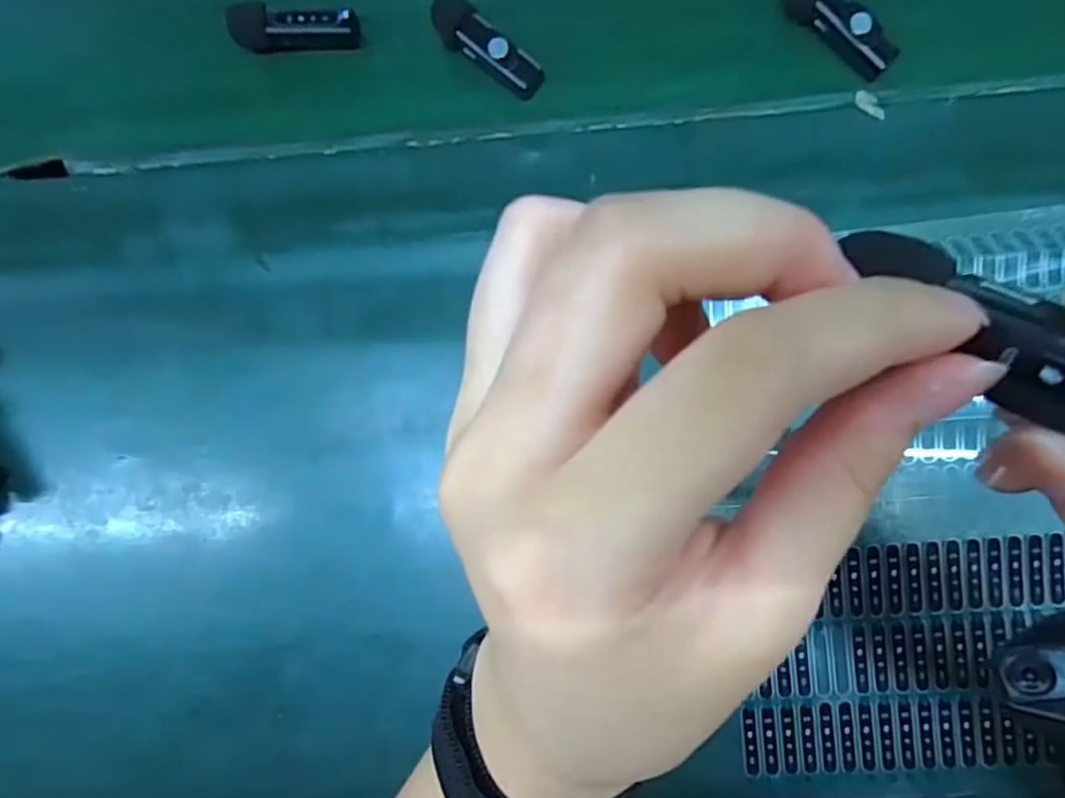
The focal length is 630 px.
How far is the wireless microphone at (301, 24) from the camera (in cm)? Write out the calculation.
Edge pixels: (226, 27), (360, 27)
Actual size parallel to the image plane: about 6.8 cm
Apparent size = 360 - 226 = 134 px
Distance = focal length * actual size / apparent size = 630 * 6.8 / 134 = 32.0 cm
